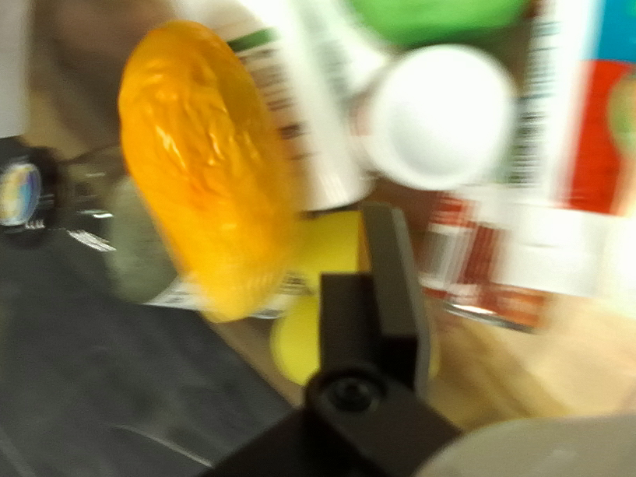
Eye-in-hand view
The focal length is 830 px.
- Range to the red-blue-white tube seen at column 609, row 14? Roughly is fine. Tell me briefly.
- 272 millimeters or so.
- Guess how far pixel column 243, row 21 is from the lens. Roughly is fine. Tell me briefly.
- Close to 314 millimeters.
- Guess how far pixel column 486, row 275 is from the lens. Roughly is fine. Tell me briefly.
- Approximately 296 millimeters.
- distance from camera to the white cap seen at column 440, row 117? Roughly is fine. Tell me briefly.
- Depth: 279 millimeters.
